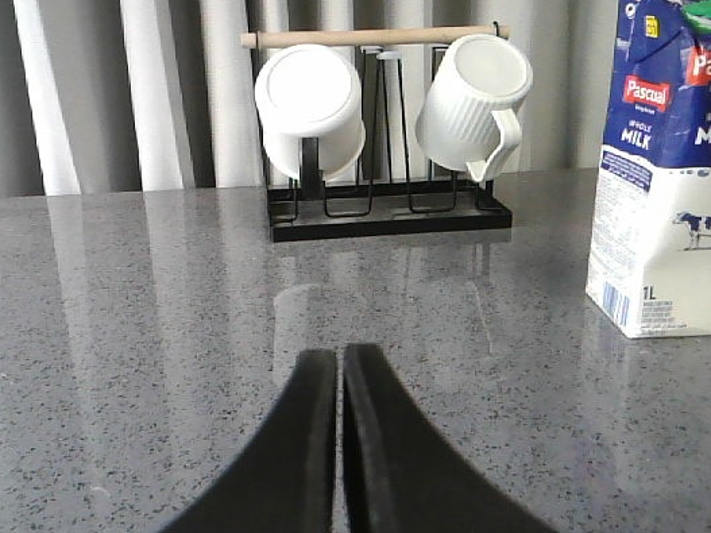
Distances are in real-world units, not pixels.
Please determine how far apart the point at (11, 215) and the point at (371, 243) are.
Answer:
37.6 centimetres.
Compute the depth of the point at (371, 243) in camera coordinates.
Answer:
57.7 centimetres.
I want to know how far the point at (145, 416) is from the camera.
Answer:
34.7 centimetres.
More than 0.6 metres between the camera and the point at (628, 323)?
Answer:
No.
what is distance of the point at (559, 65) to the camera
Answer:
79.3 centimetres.
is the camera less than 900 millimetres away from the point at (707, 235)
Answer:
Yes.
